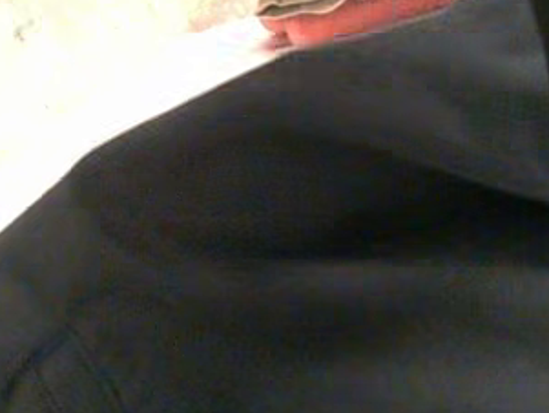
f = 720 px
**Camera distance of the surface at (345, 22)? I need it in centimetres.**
Close to 54.7 centimetres.

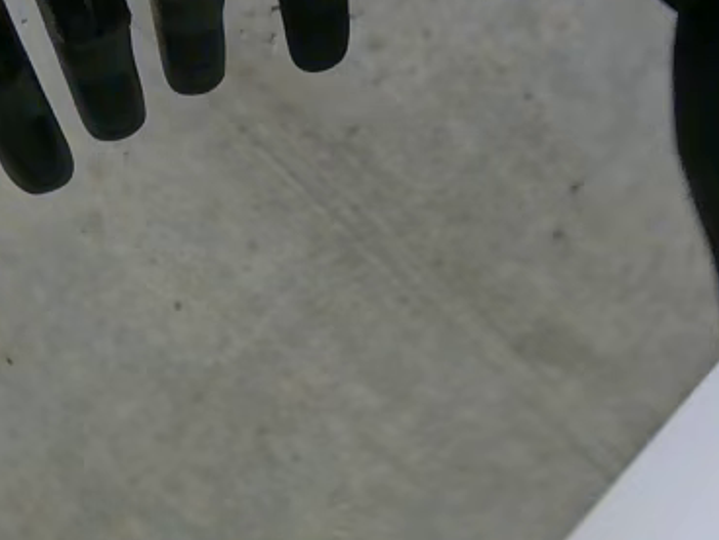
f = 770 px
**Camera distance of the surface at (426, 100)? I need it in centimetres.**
Close to 59.9 centimetres.

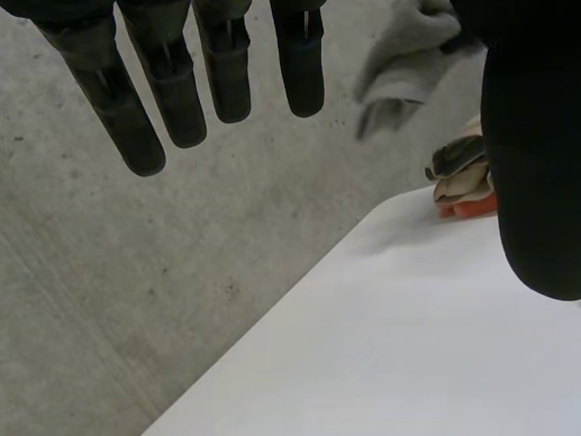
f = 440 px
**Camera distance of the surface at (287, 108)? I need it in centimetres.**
Close to 89.7 centimetres.

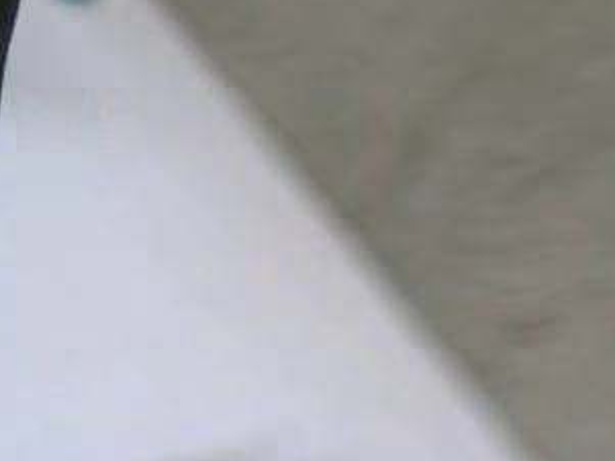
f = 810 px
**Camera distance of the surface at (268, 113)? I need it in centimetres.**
Close to 70.5 centimetres.

